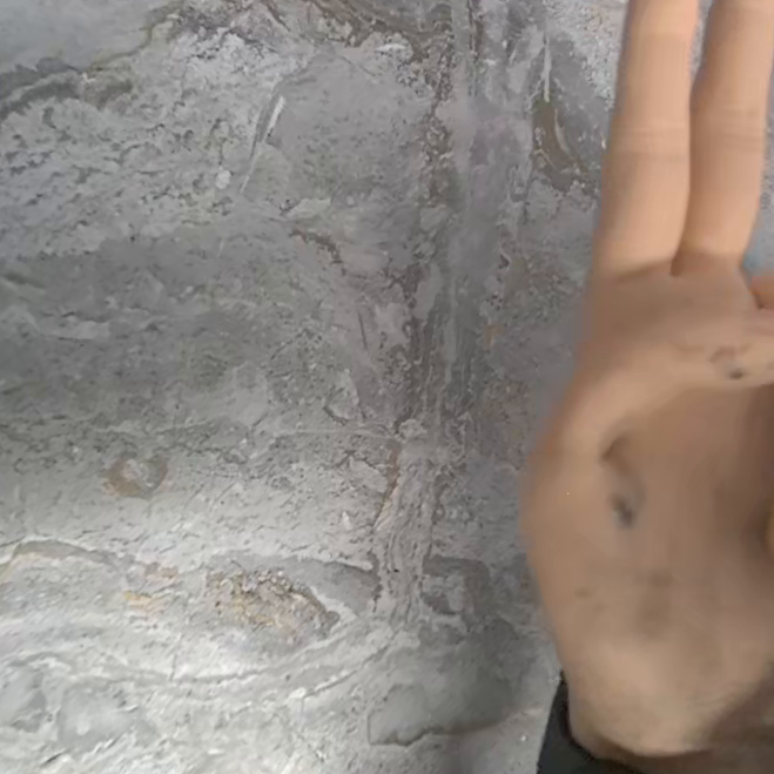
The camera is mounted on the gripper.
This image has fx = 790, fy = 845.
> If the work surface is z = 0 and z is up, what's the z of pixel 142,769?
0.000 m
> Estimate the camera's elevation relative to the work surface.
0.203 m
